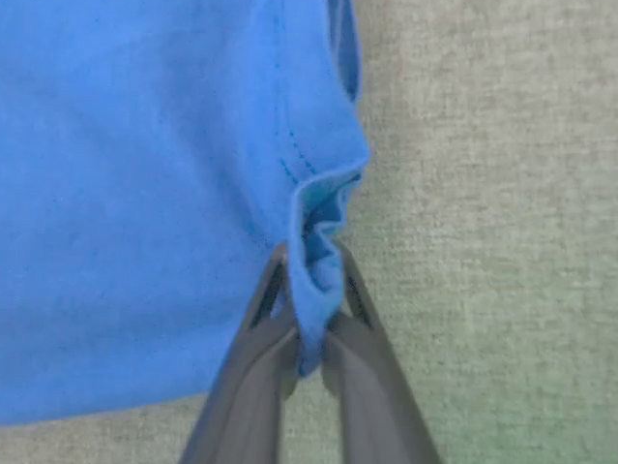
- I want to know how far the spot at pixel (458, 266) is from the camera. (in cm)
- 10.2 cm.
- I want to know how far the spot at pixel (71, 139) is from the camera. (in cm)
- 11.0 cm.
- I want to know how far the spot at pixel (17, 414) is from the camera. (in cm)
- 11.5 cm.
